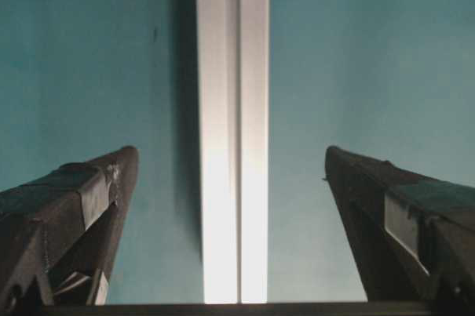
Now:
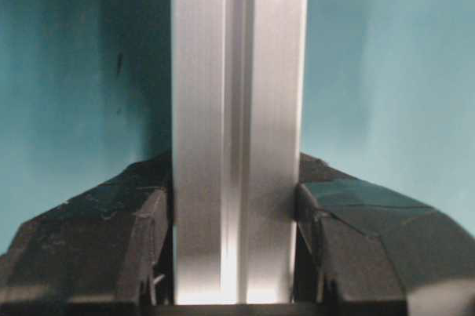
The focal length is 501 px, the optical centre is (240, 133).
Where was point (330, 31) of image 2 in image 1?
[293, 4]
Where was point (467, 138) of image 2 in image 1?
[387, 76]
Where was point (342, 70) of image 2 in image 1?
[301, 30]
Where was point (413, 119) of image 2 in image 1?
[350, 63]
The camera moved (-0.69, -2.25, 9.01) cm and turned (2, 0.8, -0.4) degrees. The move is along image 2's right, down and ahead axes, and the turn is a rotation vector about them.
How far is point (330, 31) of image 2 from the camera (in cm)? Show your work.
Same point in image 1: (293, 4)
Lens distortion: small
With the camera's turn undone = (293, 4) rotated by (-2, -0.8, 0.4) degrees = (286, 23)
Parallax in x = 286 − 330 = -44 px
Pixels from centre = 286 − 240 = 46 px
Depth = (focal length × move right − pixels from centre × move ahead) / parallax = (501 × (-0.69) − 46 × 9.01) / (-44) = (-345.69 − 414.46) / (-44) = -760.15 / (-44) = 17.3 cm
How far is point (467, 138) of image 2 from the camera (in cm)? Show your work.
Same point in image 1: (387, 76)
Lens distortion: small
With the camera's turn undone = (387, 76) rotated by (-2, -0.8, 0.4) degrees = (379, 95)
Parallax in x = 379 − 467 = -88 px
Pixels from centre = 379 − 240 = 139 px
Depth = (focal length × move right − pixels from centre × move ahead) / parallax = (501 × (-0.69) − 139 × 9.01) / (-88) = (-345.69 − 1252.39) / (-88) = -1598.08 / (-88) = 18.2 cm
